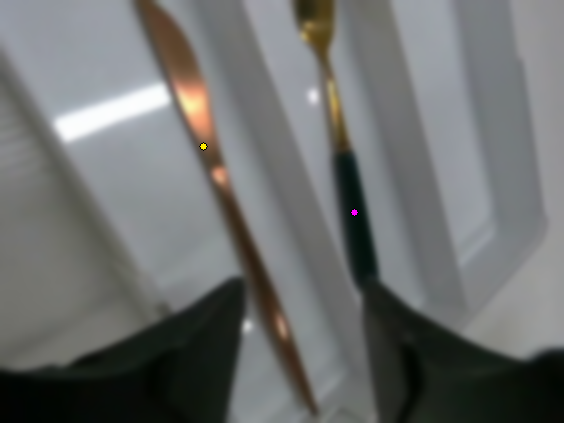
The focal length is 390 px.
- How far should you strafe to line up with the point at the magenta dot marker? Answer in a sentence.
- My estimate is 2.7cm to the right.
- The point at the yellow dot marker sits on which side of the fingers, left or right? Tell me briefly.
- Easy: left.
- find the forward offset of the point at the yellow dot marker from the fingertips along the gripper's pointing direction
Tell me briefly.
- 5.5cm forward.
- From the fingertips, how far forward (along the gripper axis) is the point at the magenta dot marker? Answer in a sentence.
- The point at the magenta dot marker is 6.8cm ahead.
